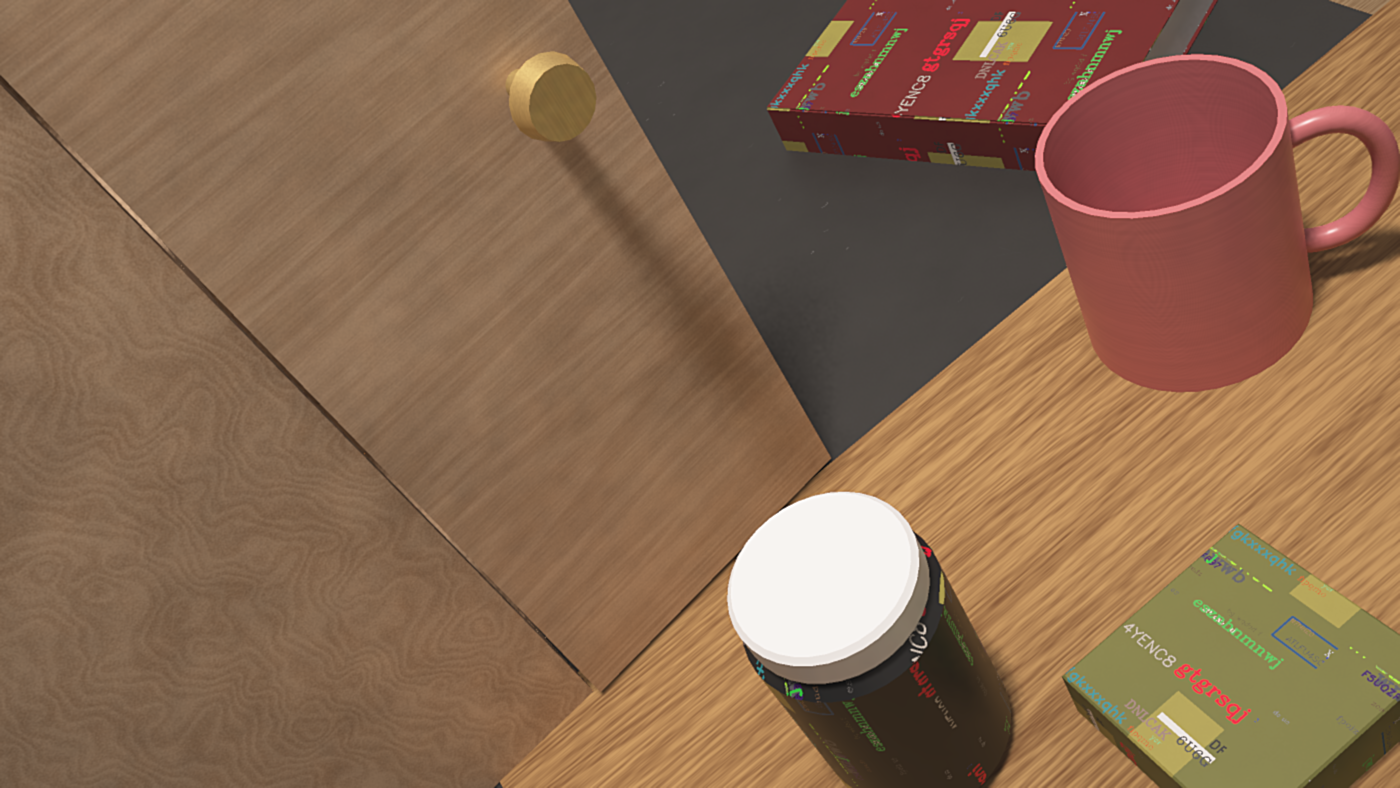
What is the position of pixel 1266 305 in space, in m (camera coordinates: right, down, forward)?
(0.217, -0.034, 0.494)

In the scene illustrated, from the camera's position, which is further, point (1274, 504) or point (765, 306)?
point (765, 306)

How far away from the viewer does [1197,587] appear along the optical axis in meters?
0.440

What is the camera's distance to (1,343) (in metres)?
0.361

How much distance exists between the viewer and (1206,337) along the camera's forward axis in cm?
50.0

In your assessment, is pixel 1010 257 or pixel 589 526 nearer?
pixel 589 526

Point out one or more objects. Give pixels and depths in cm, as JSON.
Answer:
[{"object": "mug", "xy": [1209, 253], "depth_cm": 46.9}]

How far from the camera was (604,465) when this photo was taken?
1.644 ft

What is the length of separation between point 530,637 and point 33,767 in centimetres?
18.1

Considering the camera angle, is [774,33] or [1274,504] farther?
[774,33]

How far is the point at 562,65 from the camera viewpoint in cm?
39.1

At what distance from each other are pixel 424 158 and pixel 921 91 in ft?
1.152

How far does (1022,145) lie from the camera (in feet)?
2.104

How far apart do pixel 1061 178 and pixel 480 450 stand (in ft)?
0.846

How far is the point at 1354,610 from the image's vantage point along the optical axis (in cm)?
41.2

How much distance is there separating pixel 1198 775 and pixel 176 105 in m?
0.361

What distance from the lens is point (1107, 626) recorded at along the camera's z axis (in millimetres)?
474

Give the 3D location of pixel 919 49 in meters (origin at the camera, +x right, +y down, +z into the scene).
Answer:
(0.120, -0.188, 0.705)
